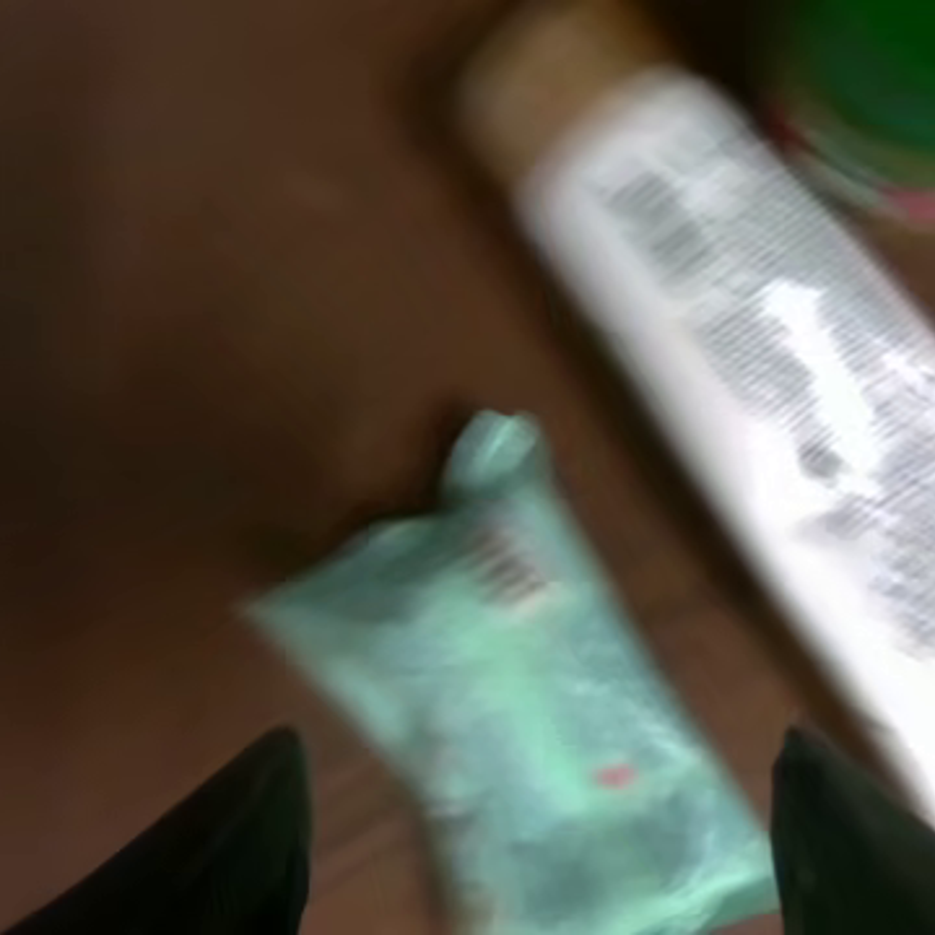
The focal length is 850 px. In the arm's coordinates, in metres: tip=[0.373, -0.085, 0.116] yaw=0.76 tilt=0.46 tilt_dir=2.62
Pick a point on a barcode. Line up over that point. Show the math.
Barcode: pixel (648, 206)
Where the gripper would land: (596, 612)
Offset right in the image ≈ 0.013 m
Offset up in the image ≈ 0.092 m
Image right, in the arm's axes = (cos(yaw), sin(yaw)) = (cos(0.76), sin(0.76)) = (0.725, 0.689)
Image up, in the arm's axes = (-sin(yaw), cos(yaw)) = (-0.689, 0.725)
Move = offset right × image right + offset up × image up = 0.013 × (0.725, 0.689) + 0.092 × (-0.689, 0.725) = (-0.054, 0.076) m
New position = tip + move = (0.373, -0.085) + (-0.054, 0.076) = (0.319, -0.009) m
Length of the move = √((-0.054)² + 0.076²) = 0.093 m
Already lined up (within 0.02 m)? 0.093 ≥ 0.02, so no
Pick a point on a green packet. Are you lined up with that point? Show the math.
Green packet: pixel (458, 632)
Where the gripper would land: (596, 612)
Offset right in the image ≈ -0.035 m
Offset up in the image ≈ -0.006 m
Image right, in the arm's axes = (cos(yaw), sin(yaw)) = (cos(0.76), sin(0.76)) = (0.725, 0.689)
Image up, in the arm's axes = (-sin(yaw), cos(yaw)) = (-0.689, 0.725)
Move = offset right × image right + offset up × image up = -0.035 × (0.725, 0.689) + (-0.006) × (-0.689, 0.725) = (-0.021, -0.028) m
New position = tip + move = (0.373, -0.085) + (-0.021, -0.028) = (0.352, -0.113) m
Length of the move = √((-0.021)² + (-0.028)²) = 0.035 m
Lined up (within 0.02 m)? 0.035 ≥ 0.02, so no
